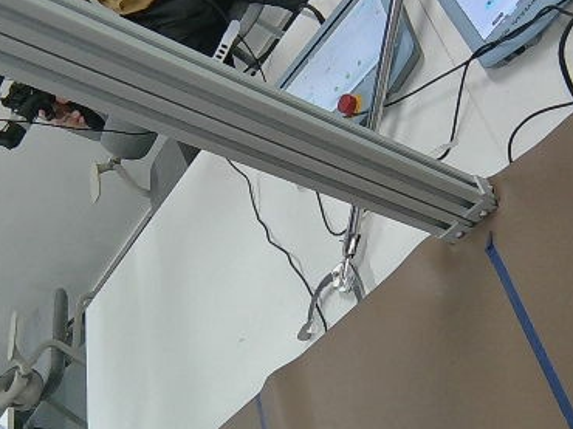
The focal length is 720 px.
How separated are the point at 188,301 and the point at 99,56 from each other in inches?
37.69

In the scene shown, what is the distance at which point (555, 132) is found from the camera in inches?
25.98

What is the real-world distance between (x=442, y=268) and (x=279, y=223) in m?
0.505

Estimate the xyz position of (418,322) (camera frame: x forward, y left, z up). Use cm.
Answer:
(73.2, -13.6, -11.2)

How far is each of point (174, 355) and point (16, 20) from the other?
1016 mm

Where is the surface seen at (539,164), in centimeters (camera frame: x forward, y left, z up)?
(66.3, -23.3, 4.5)

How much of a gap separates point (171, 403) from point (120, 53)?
984 mm

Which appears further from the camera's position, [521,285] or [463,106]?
[463,106]

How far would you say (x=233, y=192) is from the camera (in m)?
1.367

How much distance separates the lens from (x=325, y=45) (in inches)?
46.16

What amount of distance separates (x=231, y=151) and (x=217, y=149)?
11 millimetres

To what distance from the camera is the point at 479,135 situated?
882 mm

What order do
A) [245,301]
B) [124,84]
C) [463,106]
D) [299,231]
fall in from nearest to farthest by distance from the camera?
[124,84], [463,106], [299,231], [245,301]

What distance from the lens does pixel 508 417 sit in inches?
24.21

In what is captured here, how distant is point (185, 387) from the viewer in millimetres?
1321

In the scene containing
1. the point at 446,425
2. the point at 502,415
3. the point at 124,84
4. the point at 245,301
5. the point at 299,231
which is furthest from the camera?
the point at 245,301

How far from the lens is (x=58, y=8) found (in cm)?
45.9

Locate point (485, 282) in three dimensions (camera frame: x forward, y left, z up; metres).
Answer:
(0.677, -0.189, -0.065)

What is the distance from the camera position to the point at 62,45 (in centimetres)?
47.3

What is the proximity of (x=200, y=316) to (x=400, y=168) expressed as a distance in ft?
2.628

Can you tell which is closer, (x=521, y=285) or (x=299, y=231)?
(x=521, y=285)

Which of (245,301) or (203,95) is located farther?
(245,301)

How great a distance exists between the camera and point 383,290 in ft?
2.590
